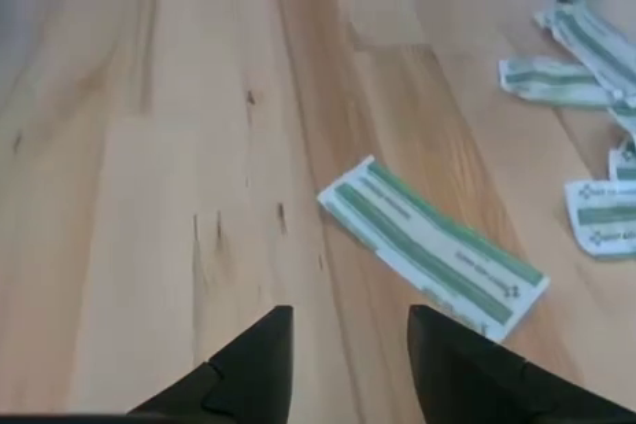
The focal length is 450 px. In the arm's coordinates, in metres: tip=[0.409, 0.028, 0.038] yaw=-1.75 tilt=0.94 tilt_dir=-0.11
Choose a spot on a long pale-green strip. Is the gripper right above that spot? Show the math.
Long pale-green strip: pixel (442, 221)
Where the gripper would land: (357, 387)
Gap right in the image ≈ 0.038 m
Gap up in the image ≈ 0.066 m
Image right, in the arm's axes = (cos(yaw), sin(yaw)) = (cos(-1.75), sin(-1.75)) = (-0.178, -0.984)
Image up, in the arm's axes = (-sin(yaw), cos(yaw)) = (0.984, -0.178)
Move = gap right × image right + gap up × image up = 0.038 × (-0.178, -0.984) + 0.066 × (0.984, -0.178) = (0.058, -0.049) m
Goal = tip + move = (0.409, 0.028) + (0.058, -0.049) = (0.467, -0.021) m
Distance to move = √(0.058² + (-0.049)²) = 0.076 m
Lined up (within 0.02 m)? 0.076 ≥ 0.02, so no
